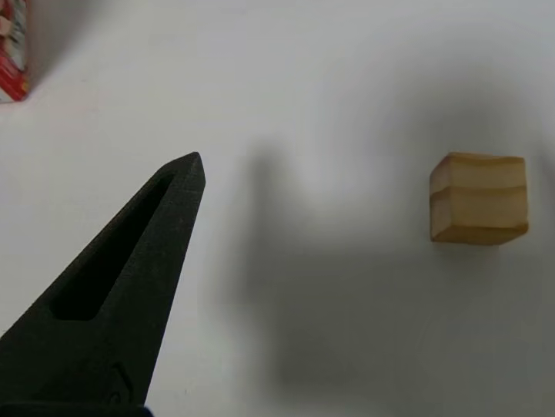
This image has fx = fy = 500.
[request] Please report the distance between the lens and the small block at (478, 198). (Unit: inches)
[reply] Roughly 6.3 inches
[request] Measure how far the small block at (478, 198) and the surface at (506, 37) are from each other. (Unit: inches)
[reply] Roughly 3.9 inches
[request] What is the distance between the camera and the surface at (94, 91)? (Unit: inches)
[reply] Roughly 7.8 inches
